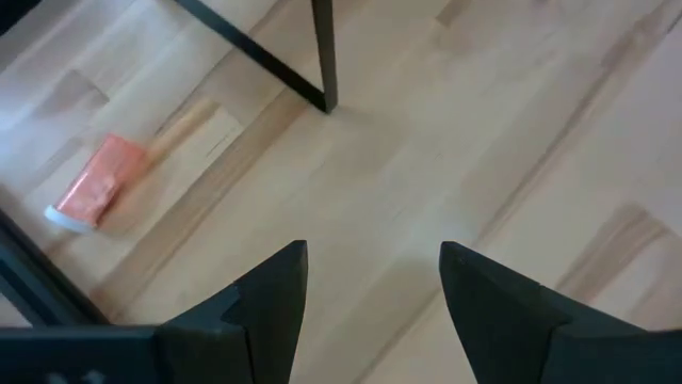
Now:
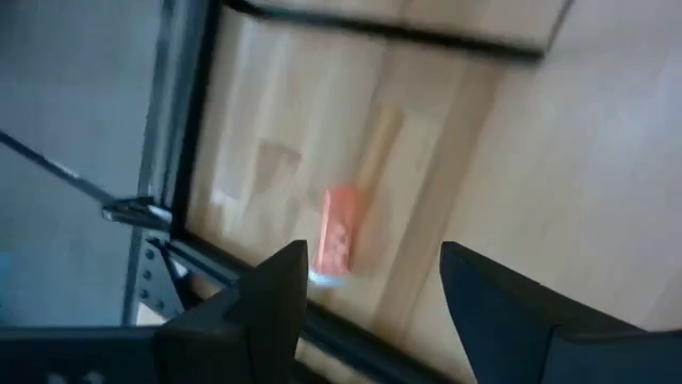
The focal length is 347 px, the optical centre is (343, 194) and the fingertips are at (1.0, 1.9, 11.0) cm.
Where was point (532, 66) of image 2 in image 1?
[322, 115]
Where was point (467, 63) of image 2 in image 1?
[281, 91]
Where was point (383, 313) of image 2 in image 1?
[112, 280]
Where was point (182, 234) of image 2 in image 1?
out of view
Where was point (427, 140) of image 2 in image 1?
[227, 135]
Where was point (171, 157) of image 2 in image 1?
out of view
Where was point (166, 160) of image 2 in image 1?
out of view
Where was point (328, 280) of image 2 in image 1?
[68, 225]
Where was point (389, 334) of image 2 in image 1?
[108, 303]
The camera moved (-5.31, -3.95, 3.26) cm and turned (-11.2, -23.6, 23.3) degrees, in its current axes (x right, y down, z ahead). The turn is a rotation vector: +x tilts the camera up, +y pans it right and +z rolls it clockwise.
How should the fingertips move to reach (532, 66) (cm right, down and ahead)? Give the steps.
In image 1: (322, 115)
Lens distortion: small
Corrected for the turn = (322, 115) rotated by (11.2, 23.6, -23.3) degrees = (421, 21)
Parallax in x = 421 - 532 = -111 px
Pixels from centre = 421 - 343 = 78 px
Depth = (focal length * move right - pixels from centre * move ahead) / parallax = (347 * (-5.31) - 78 * 3.26) / (-111) = (-1842.57 - 254.28) / (-111) = -2096.85 / (-111) = 18.9 cm
Right of the camera = (x - centre x) * depth / focal length = (532 - 343) * 18.9 / 347 = 10.3 cm
Down from the camera = (y - centre y) * depth / focal length = (66 - 194) * 18.9 / 347 = -7.0 cm
From the fingertips = (right, down, depth) - fingertips = (10.3, -7.0, 18.9) - (1.0, 1.9, 11.0) = (9.3, -8.9, 7.9) cm
If I closed now, would that point be between the fingertips? no
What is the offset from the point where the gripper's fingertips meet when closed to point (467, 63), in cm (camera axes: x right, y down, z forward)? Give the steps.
In image 1: (281, 91)
Lens distortion: small
Corrected for the turn = (281, 91) rotated by (11.2, 23.6, -23.3) degrees = (370, 21)
Parallax in x = 370 - 467 = -97 px
Pixels from centre = 370 - 343 = 27 px
Depth = (focal length * move right - pixels from centre * move ahead) / parallax = (347 * (-5.31) - 27 * 3.26) / (-97) = (-1842.57 - 88.02) / (-97) = -1930.59 / (-97) = 19.9 cm
Right of the camera = (x - centre x) * depth / focal length = (467 - 343) * 19.9 / 347 = 7.1 cm
Down from the camera = (y - centre y) * depth / focal length = (63 - 194) * 19.9 / 347 = -7.5 cm
From the fingertips = (right, down, depth) - fingertips = (7.1, -7.5, 19.9) - (1.0, 1.9, 11.0) = (6.1, -9.4, 8.9) cm
If I closed now, would that point be between the fingertips? no
